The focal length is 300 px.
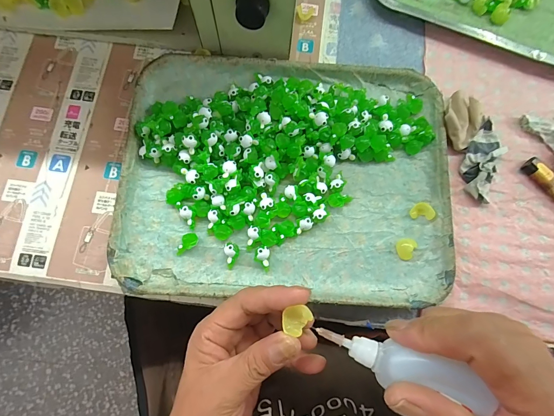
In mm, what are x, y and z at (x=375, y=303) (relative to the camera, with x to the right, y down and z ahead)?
(94, 91, 290)

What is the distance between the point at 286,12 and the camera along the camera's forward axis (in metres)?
0.30

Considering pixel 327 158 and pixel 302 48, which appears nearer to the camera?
pixel 327 158

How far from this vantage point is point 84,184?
0.33 meters

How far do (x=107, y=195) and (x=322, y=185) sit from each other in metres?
0.23

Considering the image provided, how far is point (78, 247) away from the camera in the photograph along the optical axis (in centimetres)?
31.7

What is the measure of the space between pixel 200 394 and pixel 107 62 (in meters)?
0.38

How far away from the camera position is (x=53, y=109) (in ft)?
1.15

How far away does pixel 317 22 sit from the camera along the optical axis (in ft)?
1.27

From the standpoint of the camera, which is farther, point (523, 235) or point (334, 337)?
point (523, 235)

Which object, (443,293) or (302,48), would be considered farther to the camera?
(302,48)

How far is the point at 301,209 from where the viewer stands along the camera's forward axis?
0.31 meters

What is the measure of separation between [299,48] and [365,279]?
0.29m

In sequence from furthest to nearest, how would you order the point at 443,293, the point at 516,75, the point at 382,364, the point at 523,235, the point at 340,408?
the point at 516,75
the point at 523,235
the point at 443,293
the point at 340,408
the point at 382,364

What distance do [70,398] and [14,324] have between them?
12.11 inches

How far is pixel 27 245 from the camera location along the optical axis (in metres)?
0.32

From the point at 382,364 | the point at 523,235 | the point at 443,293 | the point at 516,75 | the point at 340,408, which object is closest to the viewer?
the point at 382,364

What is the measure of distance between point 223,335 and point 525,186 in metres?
0.36

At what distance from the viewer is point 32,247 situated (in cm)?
31.5

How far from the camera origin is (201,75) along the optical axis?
0.36 metres

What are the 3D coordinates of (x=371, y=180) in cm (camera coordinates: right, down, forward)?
(10.5, -3.0, 33.9)

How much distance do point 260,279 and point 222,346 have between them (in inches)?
3.71

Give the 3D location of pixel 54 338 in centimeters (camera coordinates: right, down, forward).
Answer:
(-72.4, 42.5, 98.8)
